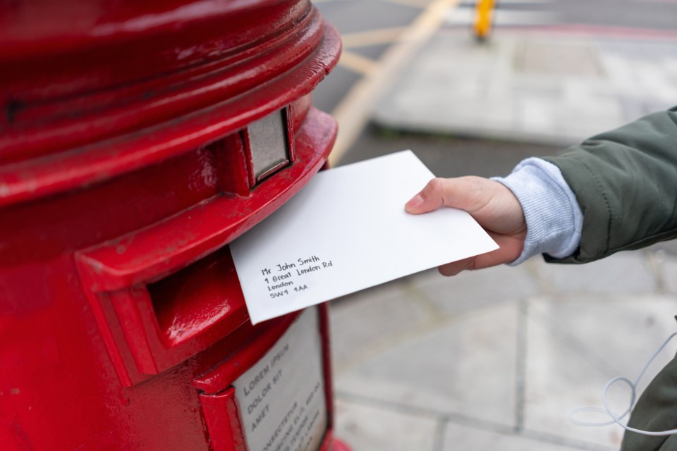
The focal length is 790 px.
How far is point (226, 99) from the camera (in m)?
0.501
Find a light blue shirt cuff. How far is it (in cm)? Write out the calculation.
Position in the image: (545, 208)
Edges: (529, 158), (560, 256)
Size in the image = √((560 − 529)² + (256 − 158)²) = 103 px
Actual size ≈ 9.3 cm
Distance from the camera = focal length × actual size / size in the image = 790 × 9.3 / 103 = 71.3 cm
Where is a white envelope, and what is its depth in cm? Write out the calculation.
Position in the image: (348, 237)
Edges: (238, 271), (469, 214)
Size in the image = √((469 − 238)² + (271 − 214)²) = 238 px
Actual size ≈ 18.3 cm
Distance from the camera = focal length × actual size / size in the image = 790 × 18.3 / 238 = 60.7 cm
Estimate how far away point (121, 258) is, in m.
0.492
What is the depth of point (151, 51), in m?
0.469
